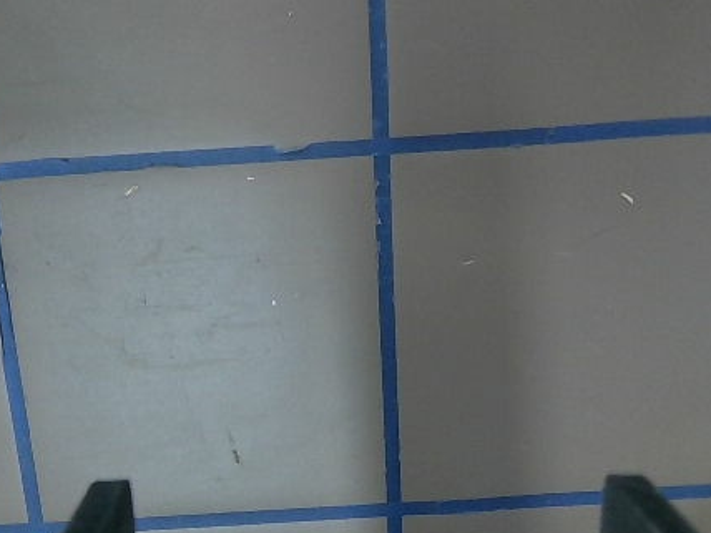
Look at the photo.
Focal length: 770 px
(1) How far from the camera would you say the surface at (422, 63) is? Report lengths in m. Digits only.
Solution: 0.46
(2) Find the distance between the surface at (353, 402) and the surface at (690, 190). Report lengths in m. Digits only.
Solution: 0.24
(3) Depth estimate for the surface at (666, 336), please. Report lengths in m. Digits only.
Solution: 0.49
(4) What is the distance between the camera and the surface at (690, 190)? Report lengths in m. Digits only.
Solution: 0.48
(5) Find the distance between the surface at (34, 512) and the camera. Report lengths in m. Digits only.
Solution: 0.49
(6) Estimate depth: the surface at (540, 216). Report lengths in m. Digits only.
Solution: 0.48
